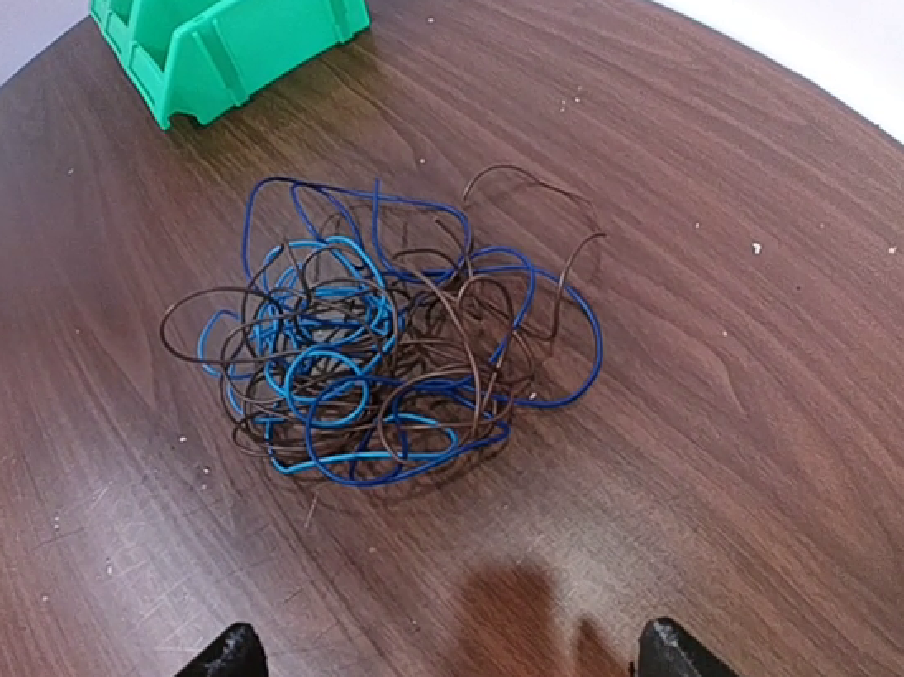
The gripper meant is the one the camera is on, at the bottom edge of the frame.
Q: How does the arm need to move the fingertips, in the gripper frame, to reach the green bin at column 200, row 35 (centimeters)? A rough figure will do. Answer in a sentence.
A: Using the gripper's own axes, the move from the fingertips to the green bin at column 200, row 35 is 15 cm to the left, 16 cm up and 28 cm forward.
